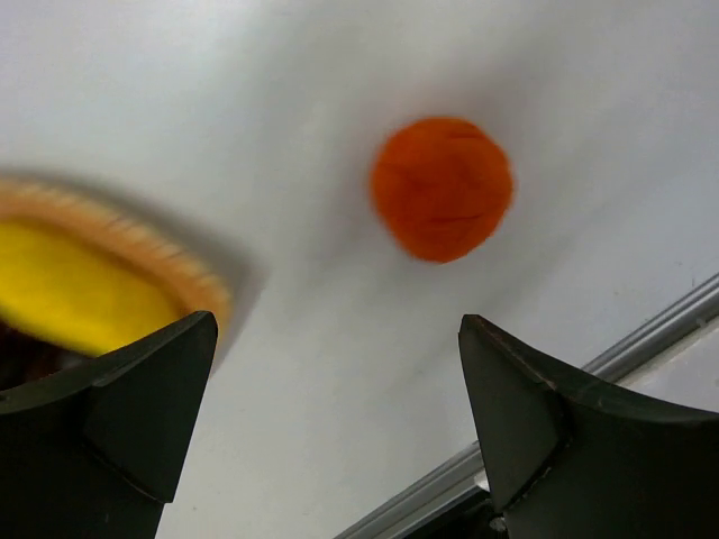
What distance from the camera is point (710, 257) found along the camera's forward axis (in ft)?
0.88

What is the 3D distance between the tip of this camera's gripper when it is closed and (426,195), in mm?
75

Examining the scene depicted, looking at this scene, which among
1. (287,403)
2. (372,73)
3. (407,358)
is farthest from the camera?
(287,403)

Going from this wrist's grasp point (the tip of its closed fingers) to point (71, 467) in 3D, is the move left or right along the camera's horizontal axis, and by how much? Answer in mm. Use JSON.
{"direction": "left", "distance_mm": 44}

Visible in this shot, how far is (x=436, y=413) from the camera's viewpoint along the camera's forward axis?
340 millimetres

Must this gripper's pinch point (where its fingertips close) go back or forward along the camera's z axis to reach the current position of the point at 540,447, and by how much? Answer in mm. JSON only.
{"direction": "back", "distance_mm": 65}

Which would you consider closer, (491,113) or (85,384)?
(85,384)

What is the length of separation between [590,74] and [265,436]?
1.079ft

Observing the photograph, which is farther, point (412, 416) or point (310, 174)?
point (412, 416)

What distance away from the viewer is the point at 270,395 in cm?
33.3

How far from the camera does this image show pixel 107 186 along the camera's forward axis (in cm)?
25.1

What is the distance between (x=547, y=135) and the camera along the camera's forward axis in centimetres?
23.1

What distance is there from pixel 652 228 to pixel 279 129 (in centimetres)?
22.3

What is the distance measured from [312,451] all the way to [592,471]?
32.9cm

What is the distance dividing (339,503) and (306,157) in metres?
0.32

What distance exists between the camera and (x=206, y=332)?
0.476 ft

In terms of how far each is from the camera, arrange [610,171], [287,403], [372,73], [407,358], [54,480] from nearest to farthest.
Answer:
[54,480] → [372,73] → [610,171] → [407,358] → [287,403]

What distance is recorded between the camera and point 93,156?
242mm

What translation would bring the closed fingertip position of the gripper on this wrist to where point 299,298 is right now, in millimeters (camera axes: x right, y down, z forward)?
(-28, -1, 138)

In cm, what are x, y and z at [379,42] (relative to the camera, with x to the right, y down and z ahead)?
(1.4, -11.2, 21.1)

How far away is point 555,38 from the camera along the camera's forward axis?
20.8 cm

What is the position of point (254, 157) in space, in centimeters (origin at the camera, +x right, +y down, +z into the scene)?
(-5.3, -6.3, 24.1)

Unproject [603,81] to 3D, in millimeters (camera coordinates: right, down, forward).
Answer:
(126, -96, 218)

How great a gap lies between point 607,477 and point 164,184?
24.8 centimetres

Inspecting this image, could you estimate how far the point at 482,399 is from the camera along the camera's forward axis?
4.86 inches

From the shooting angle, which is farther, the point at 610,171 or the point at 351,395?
the point at 351,395

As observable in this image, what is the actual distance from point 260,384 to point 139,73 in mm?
216
